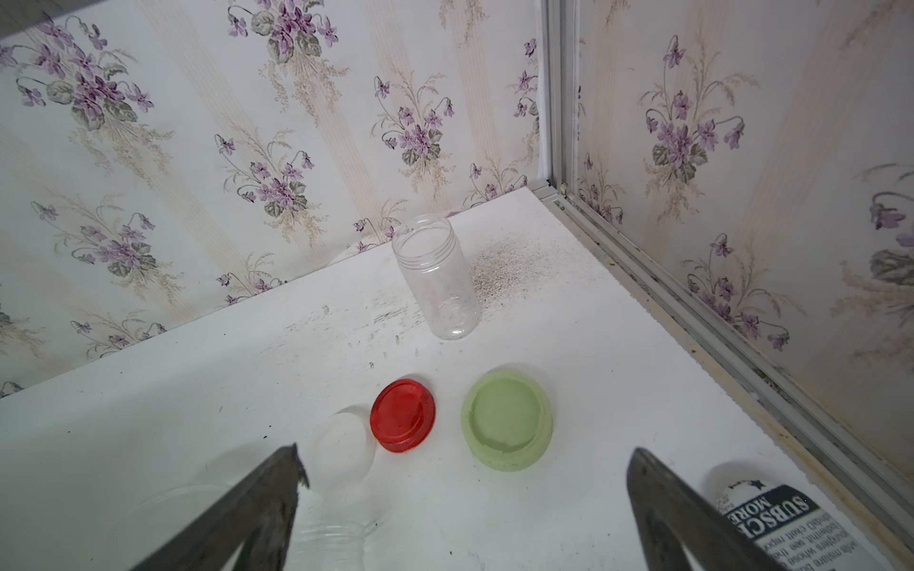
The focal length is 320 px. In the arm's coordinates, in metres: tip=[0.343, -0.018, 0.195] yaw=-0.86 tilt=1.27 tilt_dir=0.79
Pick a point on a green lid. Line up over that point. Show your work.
Green lid: at (506, 417)
Spot straight below the gripper: (525, 566)
Error right in the picture: about -0.004 m
Error up in the picture: about 0.096 m
Picture right, in the arm's axes = (cos(yaw), sin(yaw)) = (cos(-0.86), sin(-0.86)) = (0.652, -0.758)
Picture up, in the arm's axes = (-sin(yaw), cos(yaw)) = (0.758, 0.652)
Move = error right * picture right + error up * picture up = -0.004 * (0.652, -0.758) + 0.096 * (0.758, 0.652) = (0.070, 0.066) m
New position = tip + move = (0.343, -0.018) + (0.070, 0.066) = (0.413, 0.048) m
Distance to move = sqrt(0.070^2 + 0.066^2) = 0.096 m
Lined up before the move (within 0.02 m)? 0.096 >= 0.02, so no
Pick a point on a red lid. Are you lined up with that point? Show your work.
Red lid: at (404, 403)
Spot straight below the gripper: (525, 566)
Error right in the picture: about -0.101 m
Error up in the picture: about 0.116 m
Picture right, in the arm's axes = (cos(yaw), sin(yaw)) = (cos(-0.86), sin(-0.86)) = (0.652, -0.758)
Picture up, in the arm's axes = (-sin(yaw), cos(yaw)) = (0.758, 0.652)
Move = error right * picture right + error up * picture up = -0.101 * (0.652, -0.758) + 0.116 * (0.758, 0.652) = (0.022, 0.152) m
New position = tip + move = (0.343, -0.018) + (0.022, 0.152) = (0.365, 0.134) m
Distance to move = sqrt(0.022^2 + 0.152^2) = 0.154 m
Lined up (within 0.02 m)? 0.154 >= 0.02, so no
